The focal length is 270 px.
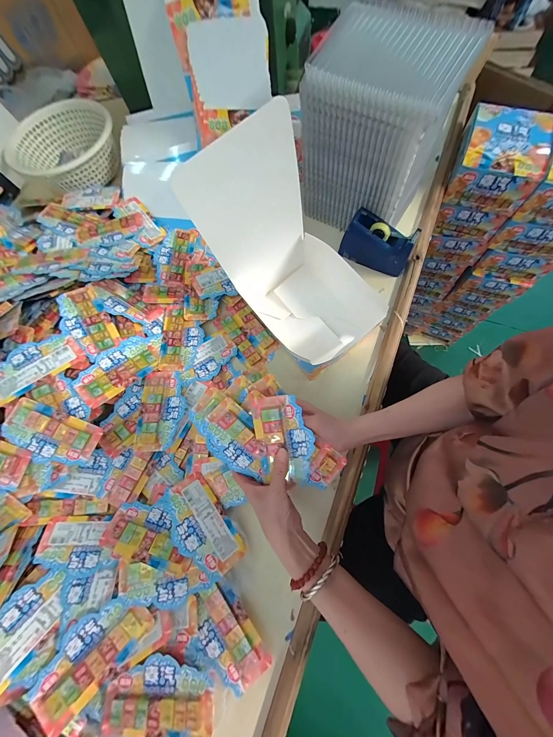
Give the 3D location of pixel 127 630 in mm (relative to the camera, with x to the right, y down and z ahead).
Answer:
(-203, 357, 363)

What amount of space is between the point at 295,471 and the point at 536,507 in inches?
10.14

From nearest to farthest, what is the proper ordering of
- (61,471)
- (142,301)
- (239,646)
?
(239,646) → (61,471) → (142,301)

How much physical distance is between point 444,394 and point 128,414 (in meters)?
0.517

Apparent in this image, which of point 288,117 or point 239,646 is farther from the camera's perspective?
point 239,646

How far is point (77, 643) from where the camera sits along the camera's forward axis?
35.6 cm

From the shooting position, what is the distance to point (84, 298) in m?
0.498

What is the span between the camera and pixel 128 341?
0.508 m

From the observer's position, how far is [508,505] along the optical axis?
0.691 ft

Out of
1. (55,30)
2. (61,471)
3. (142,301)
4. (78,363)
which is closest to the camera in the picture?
(61,471)

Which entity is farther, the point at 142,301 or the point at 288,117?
the point at 142,301

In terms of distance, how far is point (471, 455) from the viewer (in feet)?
0.849

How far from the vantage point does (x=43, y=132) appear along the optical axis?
0.716 meters

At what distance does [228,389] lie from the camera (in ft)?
1.353

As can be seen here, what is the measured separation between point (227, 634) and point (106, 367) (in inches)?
17.87

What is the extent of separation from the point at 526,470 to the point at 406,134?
0.429m

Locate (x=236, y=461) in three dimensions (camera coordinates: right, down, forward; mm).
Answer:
(-59, 138, 396)

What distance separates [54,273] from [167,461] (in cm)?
44.1

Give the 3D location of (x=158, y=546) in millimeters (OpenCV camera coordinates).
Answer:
(-175, 265, 396)

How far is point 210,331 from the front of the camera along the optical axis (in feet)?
1.842

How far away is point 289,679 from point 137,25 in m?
1.133

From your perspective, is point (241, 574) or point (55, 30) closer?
point (241, 574)

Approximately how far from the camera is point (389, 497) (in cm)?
43.1
